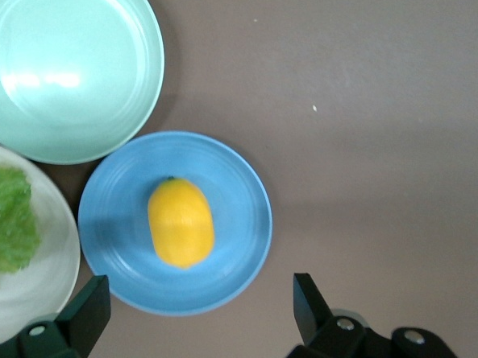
(1) Would you say the blue plate located at (118, 251) sits to the right of the claw?
[A] No
[B] Yes
Solution: [A]
(2) The lettuce: which way does the lemon have to move to get there, right or left?
[A] right
[B] left
Solution: [B]
(3) Does forward motion of 20 centimetres put the gripper's fingertips on the far side of the point level with the lemon?
[A] No
[B] Yes
Solution: [B]
